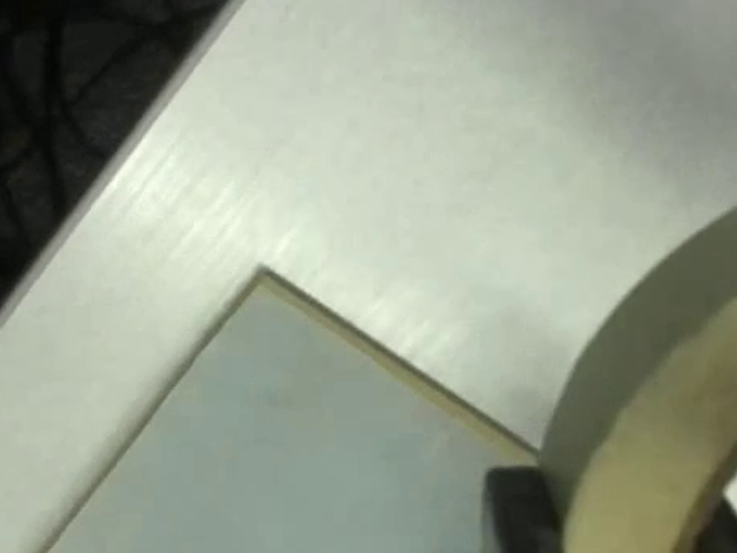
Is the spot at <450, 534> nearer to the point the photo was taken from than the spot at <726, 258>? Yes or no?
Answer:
no
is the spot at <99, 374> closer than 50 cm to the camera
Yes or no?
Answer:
yes
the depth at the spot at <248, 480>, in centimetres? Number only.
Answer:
33.8
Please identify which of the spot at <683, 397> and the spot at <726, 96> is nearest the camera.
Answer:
spot at <683, 397>
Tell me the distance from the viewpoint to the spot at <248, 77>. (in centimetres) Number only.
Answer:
29.5
